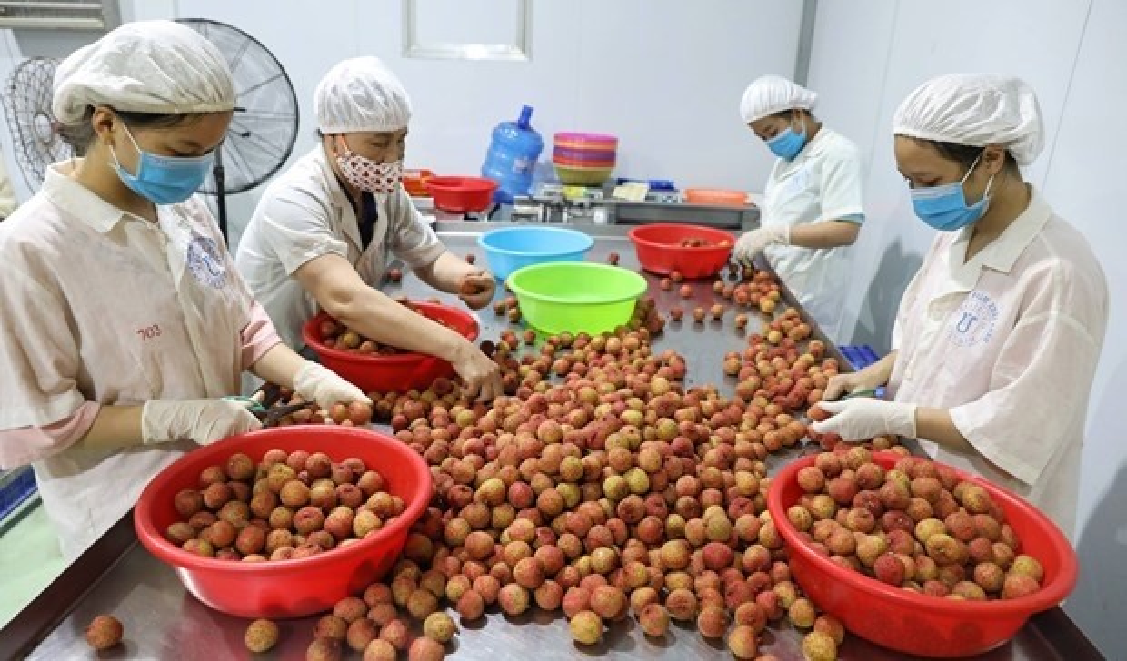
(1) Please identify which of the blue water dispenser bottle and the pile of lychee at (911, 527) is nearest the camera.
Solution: Of the blue water dispenser bottle and the pile of lychee at (911, 527), nearest the camera position is the pile of lychee.
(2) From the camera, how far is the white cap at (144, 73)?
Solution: The camera sees the white cap at (144, 73) at a depth of 1.49 m.
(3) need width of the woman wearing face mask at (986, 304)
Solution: The woman wearing face mask at (986, 304) measures 0.50 m across.
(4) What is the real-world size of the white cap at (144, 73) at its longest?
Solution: The maximum extent of the white cap at (144, 73) is roughly 0.26 m.
